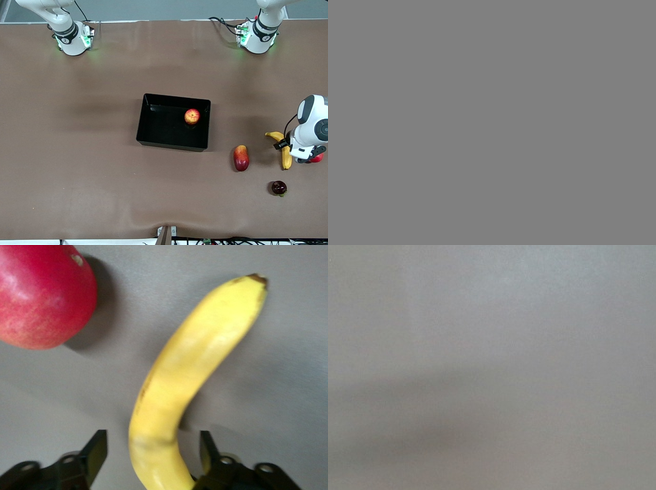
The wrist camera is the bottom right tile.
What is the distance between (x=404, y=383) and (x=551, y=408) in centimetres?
25.4

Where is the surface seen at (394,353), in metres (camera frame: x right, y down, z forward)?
(-0.162, -0.023, 0.607)

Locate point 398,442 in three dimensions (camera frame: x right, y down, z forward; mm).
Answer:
(-163, 131, 628)

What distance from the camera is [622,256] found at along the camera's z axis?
595 millimetres

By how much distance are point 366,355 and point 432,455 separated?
0.20 m

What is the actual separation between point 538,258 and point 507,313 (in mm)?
99

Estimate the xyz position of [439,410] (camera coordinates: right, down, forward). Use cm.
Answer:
(-9.0, 7.3, 62.2)

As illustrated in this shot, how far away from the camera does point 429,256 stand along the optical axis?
58.8 centimetres

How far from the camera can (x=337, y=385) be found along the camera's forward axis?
613 mm

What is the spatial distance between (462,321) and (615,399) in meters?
0.29

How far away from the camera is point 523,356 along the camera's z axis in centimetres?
61.3

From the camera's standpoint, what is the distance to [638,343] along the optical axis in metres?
0.61

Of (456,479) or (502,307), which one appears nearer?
(502,307)

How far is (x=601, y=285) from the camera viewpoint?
60.0 cm

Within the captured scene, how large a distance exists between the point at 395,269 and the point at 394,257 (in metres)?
0.02

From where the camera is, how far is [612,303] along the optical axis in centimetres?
60.5

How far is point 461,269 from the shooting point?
1.943 ft

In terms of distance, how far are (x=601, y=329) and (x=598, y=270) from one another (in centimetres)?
9.3

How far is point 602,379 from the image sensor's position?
62.2 centimetres
